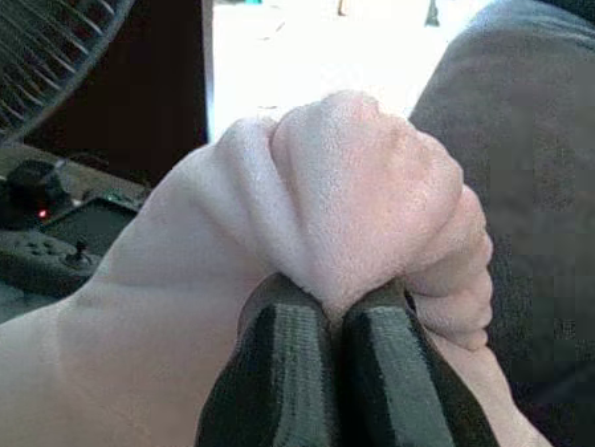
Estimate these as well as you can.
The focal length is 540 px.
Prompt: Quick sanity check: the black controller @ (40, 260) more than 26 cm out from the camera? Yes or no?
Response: Yes

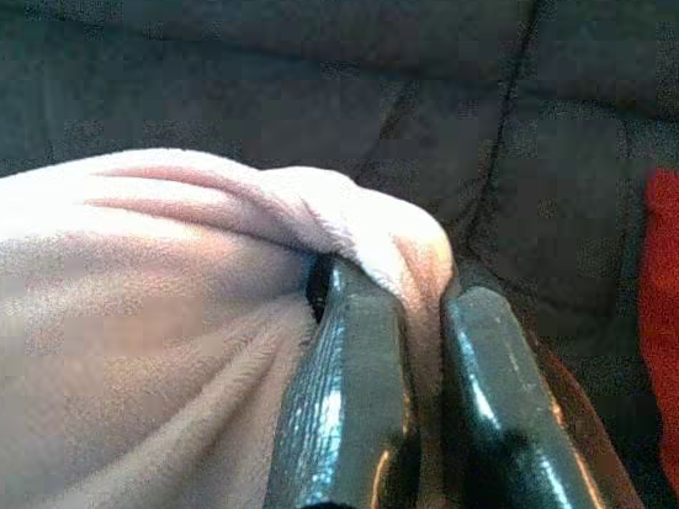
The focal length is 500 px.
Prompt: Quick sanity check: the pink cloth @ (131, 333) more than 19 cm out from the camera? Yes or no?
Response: No

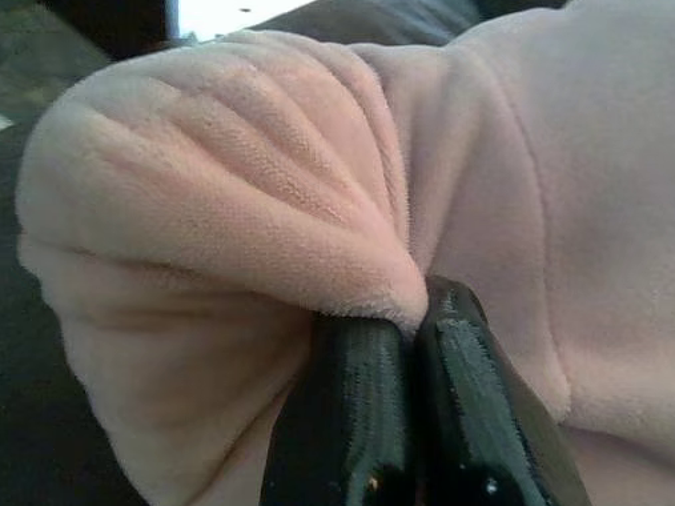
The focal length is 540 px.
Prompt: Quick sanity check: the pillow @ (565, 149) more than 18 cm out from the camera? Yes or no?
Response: No

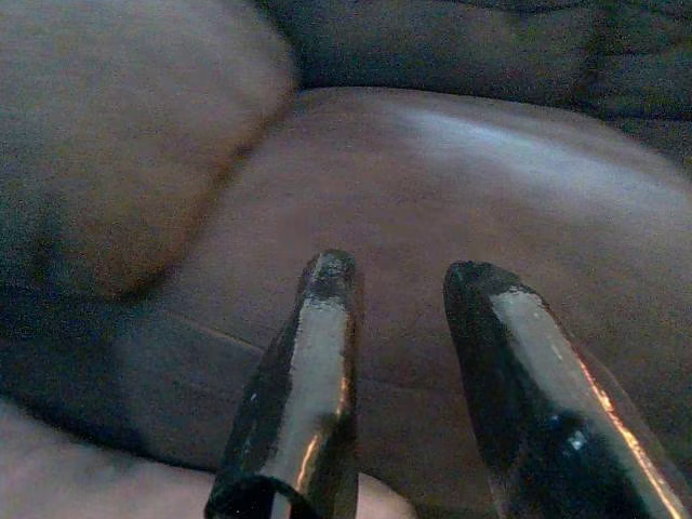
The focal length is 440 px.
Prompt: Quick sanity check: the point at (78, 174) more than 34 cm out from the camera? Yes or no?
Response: No

